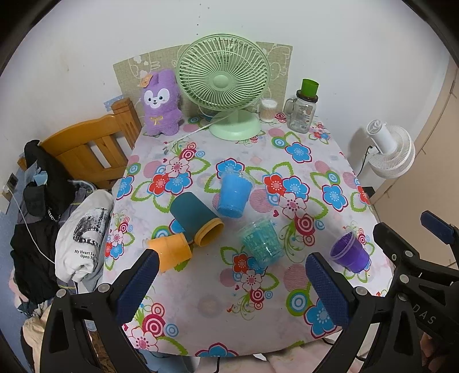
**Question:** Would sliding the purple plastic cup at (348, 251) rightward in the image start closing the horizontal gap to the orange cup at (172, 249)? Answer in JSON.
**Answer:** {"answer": "no"}

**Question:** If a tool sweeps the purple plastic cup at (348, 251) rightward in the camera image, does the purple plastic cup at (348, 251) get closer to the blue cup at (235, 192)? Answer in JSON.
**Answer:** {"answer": "no"}

